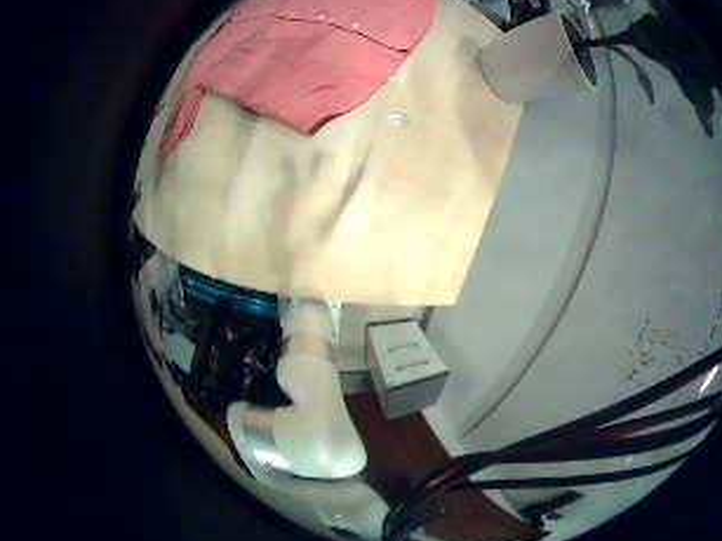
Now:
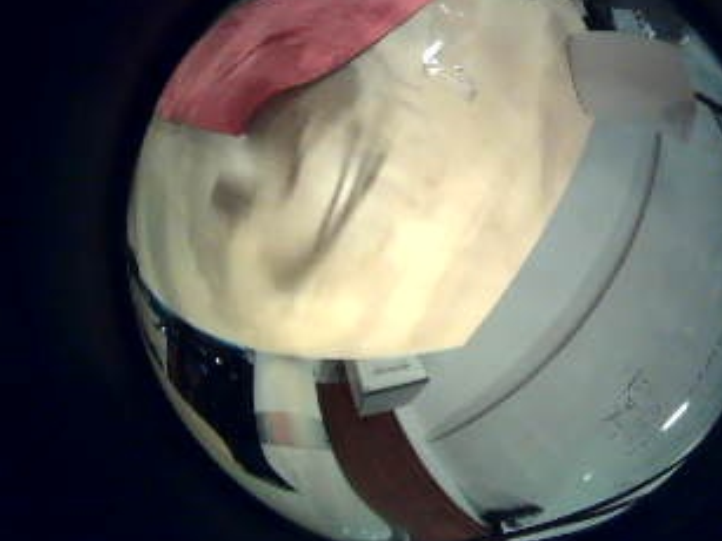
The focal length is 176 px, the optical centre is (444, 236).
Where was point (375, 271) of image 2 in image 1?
[371, 226]
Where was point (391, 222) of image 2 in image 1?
[376, 196]
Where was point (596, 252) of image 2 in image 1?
[574, 219]
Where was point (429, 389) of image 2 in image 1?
[450, 384]
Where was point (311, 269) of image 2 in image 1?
[335, 225]
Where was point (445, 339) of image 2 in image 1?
[435, 294]
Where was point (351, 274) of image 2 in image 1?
[358, 228]
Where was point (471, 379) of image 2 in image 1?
[487, 364]
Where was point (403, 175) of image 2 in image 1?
[378, 170]
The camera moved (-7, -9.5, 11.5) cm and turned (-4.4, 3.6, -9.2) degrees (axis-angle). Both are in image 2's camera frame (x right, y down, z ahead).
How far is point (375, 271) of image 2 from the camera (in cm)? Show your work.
Same point in image 1: (371, 226)
Lens distortion: small
Corrected for the turn = (371, 226) rotated by (4.4, -3.6, 9.2) degrees = (361, 199)
Parallax in y = 199 - 271 = -72 px
Pixels from centre = 199 - 236 = -37 px
Depth = (focal length × move down - pixels from centre × move ahead) / parallax = (176 × (-9.5) - (-37) × 11.5) / (-72) = (-1672 - (-425.5)) / (-72) = -1246.5 / (-72) = 17.3 cm
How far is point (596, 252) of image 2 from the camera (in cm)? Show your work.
Same point in image 1: (574, 219)
Lens distortion: too large to triangulate
Estimated depth ≈ 53.5 cm
